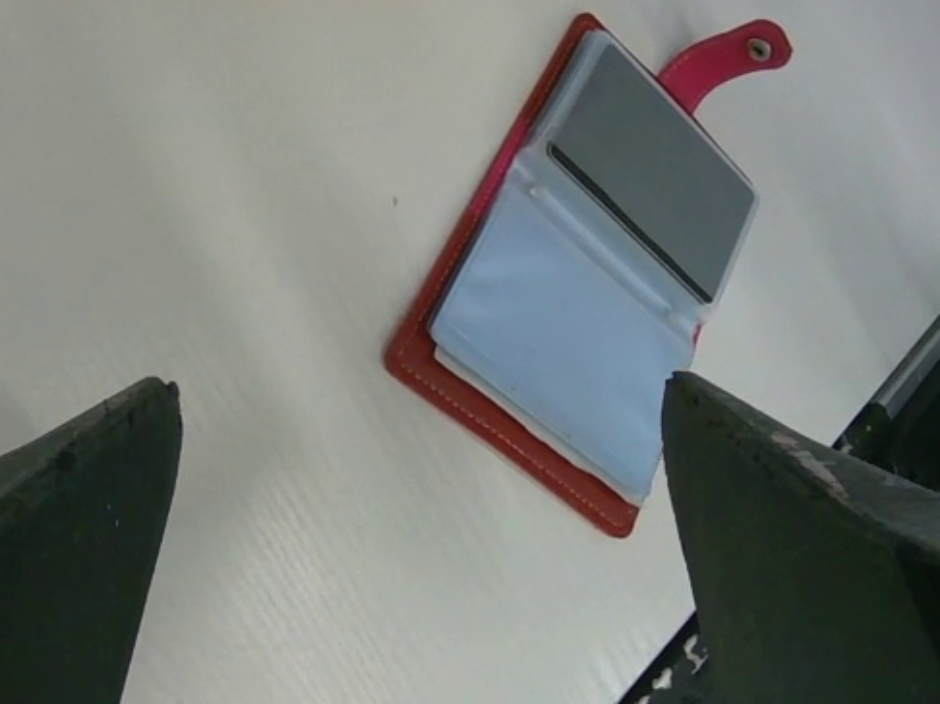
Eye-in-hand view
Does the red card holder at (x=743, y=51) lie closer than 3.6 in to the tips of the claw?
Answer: no
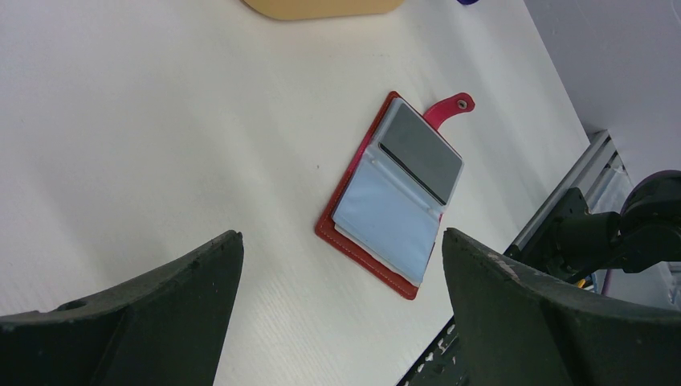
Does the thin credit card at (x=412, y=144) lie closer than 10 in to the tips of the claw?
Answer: yes
